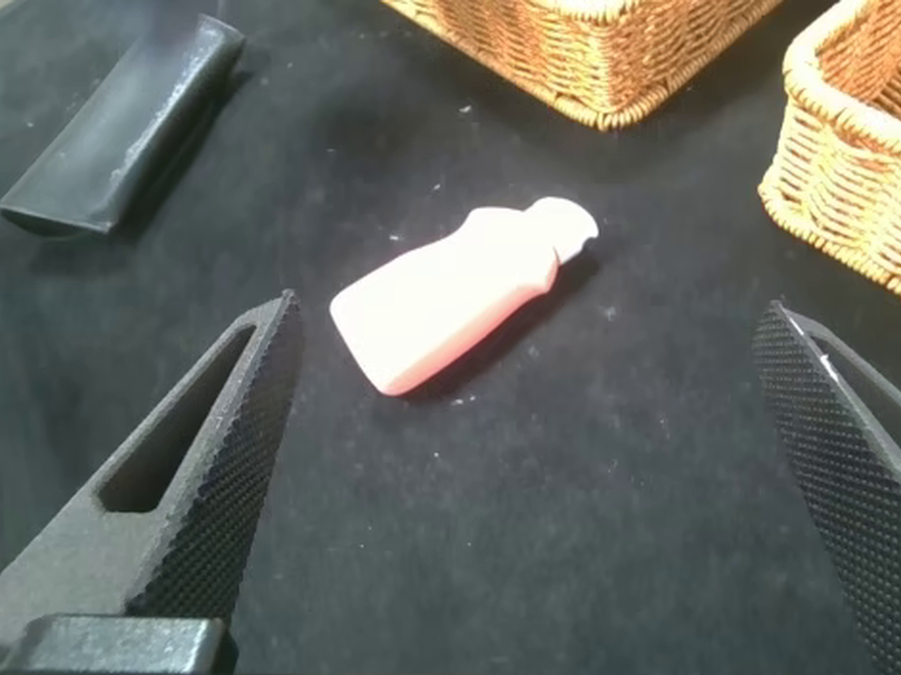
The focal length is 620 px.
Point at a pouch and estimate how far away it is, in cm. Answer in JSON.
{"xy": [123, 125], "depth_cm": 36.4}
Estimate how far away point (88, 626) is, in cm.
6.2
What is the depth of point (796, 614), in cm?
19.6
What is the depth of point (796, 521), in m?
0.209
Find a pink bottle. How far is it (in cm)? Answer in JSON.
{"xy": [448, 297], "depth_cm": 25.6}
